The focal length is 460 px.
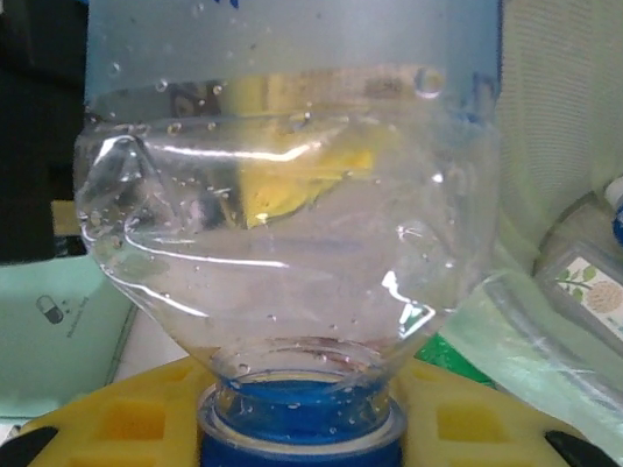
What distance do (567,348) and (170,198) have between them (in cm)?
14.2

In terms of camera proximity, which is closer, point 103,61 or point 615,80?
point 103,61

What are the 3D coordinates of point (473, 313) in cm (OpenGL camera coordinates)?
(5.9, -2.9, -17.1)

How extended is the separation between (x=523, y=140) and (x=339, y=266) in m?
0.261

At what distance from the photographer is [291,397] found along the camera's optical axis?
0.062 m

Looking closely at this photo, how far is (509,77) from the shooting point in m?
0.241

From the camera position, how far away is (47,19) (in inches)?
4.12

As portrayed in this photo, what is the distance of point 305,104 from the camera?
66 mm

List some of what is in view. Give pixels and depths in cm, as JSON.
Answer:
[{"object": "bin", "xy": [587, 111], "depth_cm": 31.0}]

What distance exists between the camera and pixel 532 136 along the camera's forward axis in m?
0.291

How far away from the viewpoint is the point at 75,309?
0.552 m

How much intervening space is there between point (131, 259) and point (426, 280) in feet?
0.146

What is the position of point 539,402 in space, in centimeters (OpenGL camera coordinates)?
(8.0, -5.9, -16.5)

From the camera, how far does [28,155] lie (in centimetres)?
9.8

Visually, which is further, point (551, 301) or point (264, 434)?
point (551, 301)

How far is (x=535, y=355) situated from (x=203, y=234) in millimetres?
133

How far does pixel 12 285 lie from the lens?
484mm

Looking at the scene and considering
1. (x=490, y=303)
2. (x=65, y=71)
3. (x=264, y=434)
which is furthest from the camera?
(x=490, y=303)
